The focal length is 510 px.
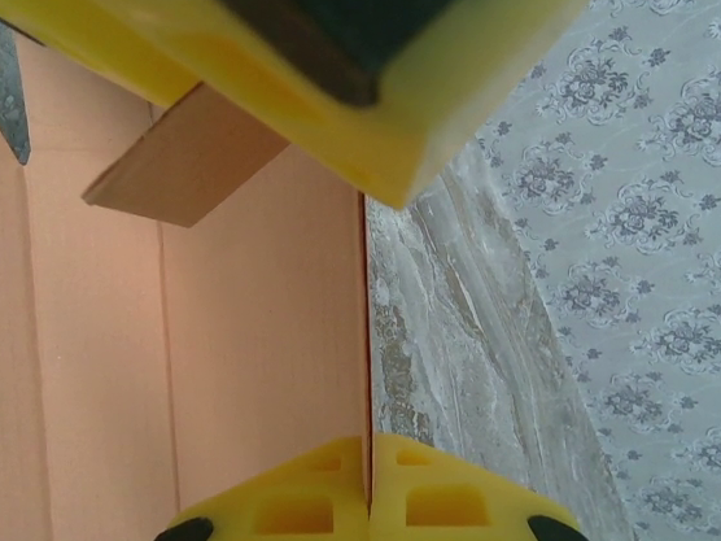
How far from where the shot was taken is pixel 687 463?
471 millimetres

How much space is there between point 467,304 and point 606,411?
0.233 meters

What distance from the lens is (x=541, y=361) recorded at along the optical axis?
1.452 feet

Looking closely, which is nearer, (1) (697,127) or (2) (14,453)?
(2) (14,453)

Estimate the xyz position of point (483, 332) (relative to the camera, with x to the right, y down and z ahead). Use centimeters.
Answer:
(9.4, 4.8, 39.0)

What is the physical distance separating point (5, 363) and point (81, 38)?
0.113 metres

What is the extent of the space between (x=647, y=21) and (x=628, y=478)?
1.406 ft

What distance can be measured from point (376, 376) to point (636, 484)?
0.377 meters

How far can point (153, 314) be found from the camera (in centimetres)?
17.3

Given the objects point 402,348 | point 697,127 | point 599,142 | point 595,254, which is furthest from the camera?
point 595,254

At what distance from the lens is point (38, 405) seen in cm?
14.7

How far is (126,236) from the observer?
0.552 ft

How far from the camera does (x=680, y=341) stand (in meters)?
0.434

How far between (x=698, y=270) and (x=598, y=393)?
15.9 centimetres

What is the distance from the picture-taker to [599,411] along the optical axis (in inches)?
19.92

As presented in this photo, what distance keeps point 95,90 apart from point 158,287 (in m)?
0.067

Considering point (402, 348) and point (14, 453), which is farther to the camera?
point (402, 348)

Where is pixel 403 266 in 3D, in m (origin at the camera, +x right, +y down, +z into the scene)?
(0.029, -0.003, 0.341)

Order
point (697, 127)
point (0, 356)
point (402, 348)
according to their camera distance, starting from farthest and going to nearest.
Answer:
point (697, 127) > point (402, 348) > point (0, 356)

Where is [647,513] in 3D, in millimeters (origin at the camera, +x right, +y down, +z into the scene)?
(297, 251, 517)

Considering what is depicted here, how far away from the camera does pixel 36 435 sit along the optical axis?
0.147 metres

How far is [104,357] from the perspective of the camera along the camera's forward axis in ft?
0.527
